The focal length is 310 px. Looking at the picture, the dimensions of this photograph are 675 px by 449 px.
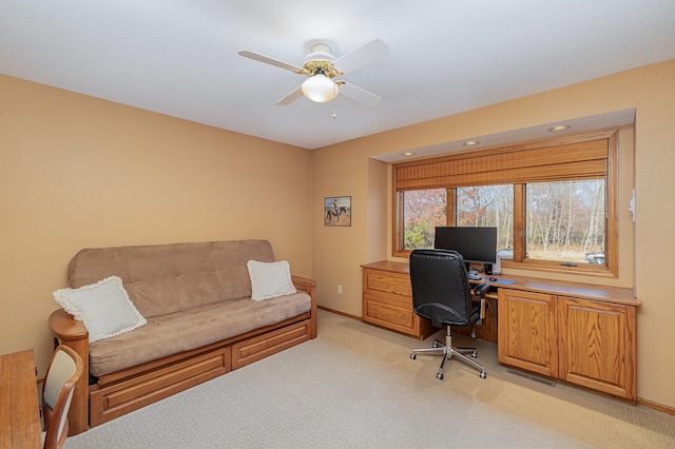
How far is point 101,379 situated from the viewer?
208 centimetres

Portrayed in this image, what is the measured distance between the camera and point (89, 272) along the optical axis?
104 inches

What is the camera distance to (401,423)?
82.4 inches

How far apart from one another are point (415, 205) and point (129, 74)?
11.2 ft

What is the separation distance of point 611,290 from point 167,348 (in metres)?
3.66

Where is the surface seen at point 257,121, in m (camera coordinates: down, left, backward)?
(-1.18, 0.91, -3.50)

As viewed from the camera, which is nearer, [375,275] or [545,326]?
[545,326]

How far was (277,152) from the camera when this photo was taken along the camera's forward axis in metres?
4.41

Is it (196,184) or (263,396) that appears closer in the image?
(263,396)

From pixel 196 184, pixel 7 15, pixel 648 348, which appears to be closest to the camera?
pixel 7 15

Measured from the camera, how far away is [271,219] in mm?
4355

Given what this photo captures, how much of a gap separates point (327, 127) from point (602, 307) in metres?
3.11

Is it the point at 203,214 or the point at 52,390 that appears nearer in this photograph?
the point at 52,390

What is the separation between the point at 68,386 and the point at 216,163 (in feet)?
9.98

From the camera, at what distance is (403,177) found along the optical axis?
4.32m

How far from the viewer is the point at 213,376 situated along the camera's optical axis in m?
2.67

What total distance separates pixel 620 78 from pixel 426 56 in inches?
62.1

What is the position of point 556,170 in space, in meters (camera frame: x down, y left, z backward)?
(-0.54, -2.19, -3.05)

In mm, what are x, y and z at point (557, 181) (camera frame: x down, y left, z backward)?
(-433, -2227, -3096)

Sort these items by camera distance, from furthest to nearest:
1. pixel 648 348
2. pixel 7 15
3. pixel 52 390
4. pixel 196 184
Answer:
pixel 196 184 → pixel 648 348 → pixel 7 15 → pixel 52 390

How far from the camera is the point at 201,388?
8.26 feet

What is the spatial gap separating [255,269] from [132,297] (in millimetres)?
1216

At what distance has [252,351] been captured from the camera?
116 inches
